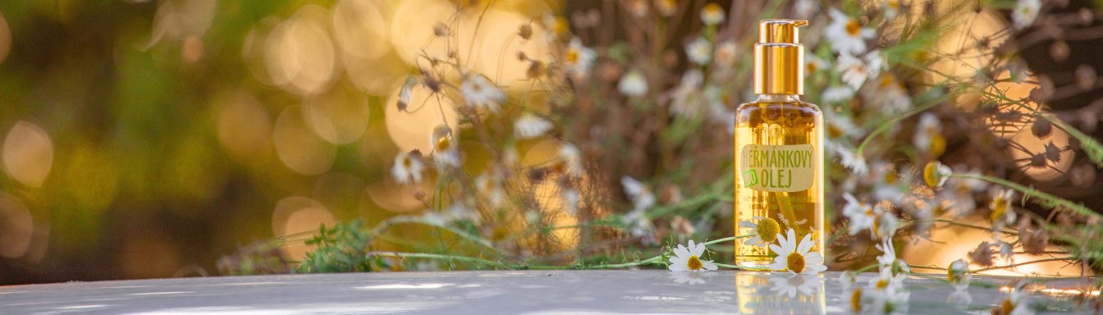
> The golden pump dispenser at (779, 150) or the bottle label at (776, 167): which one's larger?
The golden pump dispenser.
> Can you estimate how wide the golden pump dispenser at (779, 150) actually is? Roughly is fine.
Approximately 2 inches.
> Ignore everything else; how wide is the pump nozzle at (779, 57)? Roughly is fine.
Approximately 1 inch.
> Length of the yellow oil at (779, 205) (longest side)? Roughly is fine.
Approximately 4 inches.
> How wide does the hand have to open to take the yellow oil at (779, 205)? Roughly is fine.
Approximately 2 inches.
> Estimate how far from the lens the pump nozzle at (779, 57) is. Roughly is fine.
Approximately 34 inches.
